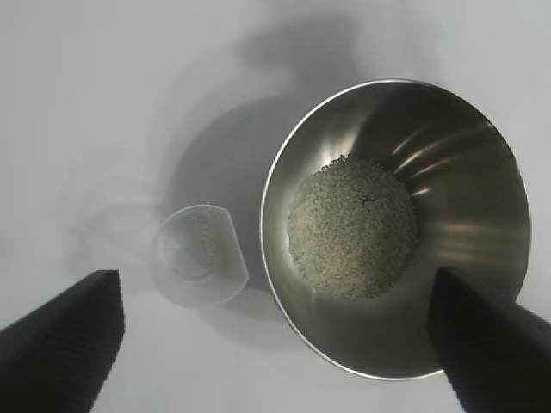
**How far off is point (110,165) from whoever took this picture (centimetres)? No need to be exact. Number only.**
37

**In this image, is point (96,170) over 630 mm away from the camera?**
no

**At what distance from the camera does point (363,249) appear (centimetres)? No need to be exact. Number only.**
39

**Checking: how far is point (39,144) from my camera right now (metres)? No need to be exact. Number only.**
0.36

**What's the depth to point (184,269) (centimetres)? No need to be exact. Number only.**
37

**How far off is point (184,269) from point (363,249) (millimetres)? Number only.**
155

